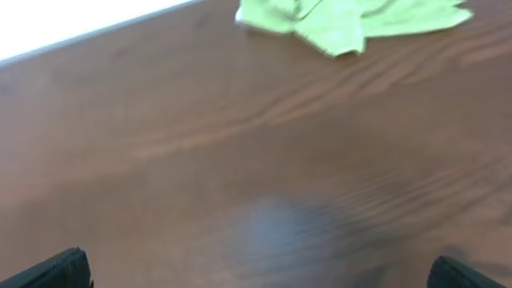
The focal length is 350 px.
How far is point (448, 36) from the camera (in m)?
0.419
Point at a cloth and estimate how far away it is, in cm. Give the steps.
Position in the image: (351, 0)
Endpoints: (240, 8), (459, 8)
Size in pixels = 459 - 240 = 219 px
Real size ≈ 28.6 cm
Depth = focal length · real size / size in pixels = 350 · 28.6 / 219 = 45.7 cm
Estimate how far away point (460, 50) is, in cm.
40.0
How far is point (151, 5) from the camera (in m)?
0.617
